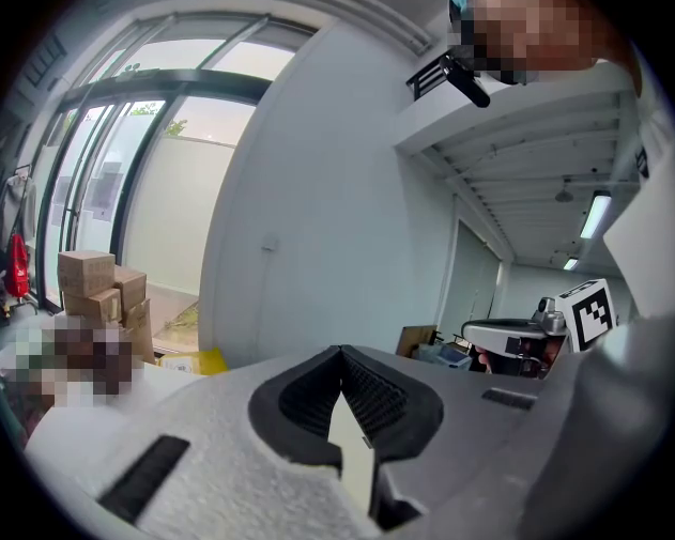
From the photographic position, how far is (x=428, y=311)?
162.4cm

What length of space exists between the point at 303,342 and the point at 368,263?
2.458ft

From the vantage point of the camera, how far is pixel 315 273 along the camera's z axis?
105.0 cm

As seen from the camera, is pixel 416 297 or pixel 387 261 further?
pixel 416 297

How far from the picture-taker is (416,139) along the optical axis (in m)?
1.051

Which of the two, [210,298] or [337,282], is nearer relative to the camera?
[210,298]

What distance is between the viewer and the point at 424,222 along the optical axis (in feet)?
4.753

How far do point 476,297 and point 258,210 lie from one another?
3.557 meters

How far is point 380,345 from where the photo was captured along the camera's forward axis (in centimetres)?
136.9

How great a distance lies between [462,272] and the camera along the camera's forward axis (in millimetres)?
2044

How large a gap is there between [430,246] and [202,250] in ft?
6.717

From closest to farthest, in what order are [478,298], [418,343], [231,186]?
1. [231,186]
2. [418,343]
3. [478,298]

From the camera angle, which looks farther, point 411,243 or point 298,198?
point 411,243

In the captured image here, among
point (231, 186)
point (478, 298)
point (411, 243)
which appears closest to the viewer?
point (231, 186)

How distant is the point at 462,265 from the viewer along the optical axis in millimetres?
2026

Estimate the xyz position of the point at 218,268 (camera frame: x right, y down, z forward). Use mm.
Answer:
(-682, -4, 809)

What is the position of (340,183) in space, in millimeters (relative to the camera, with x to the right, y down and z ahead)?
(22, -611, 1053)

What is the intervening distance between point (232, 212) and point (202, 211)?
0.463m

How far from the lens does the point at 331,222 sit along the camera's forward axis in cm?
105.9

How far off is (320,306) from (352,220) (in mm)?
645

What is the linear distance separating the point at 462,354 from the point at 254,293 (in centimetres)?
204.7

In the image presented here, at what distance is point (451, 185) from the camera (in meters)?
1.536

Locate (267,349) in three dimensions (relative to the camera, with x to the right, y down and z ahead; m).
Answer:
(-0.462, 0.528, 0.968)
